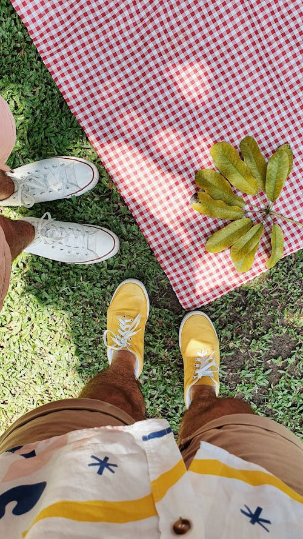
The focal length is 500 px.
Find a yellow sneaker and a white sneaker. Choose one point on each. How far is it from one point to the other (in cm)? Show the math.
Yellow sneaker: at (199, 353), depth ≈ 136.4 cm
White sneaker: at (71, 241), depth ≈ 135.6 cm
Gap in the image plane ≈ 46.4 cm
Depth gap = 136.4 - 135.6 = 0.8 cm
Straight-line distance = √(gap in the image plane² + depth gap²) = √(46.4² + 0.8²) = 46.4 cm
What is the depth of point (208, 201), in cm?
124.9
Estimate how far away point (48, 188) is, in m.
1.356
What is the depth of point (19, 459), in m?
0.866
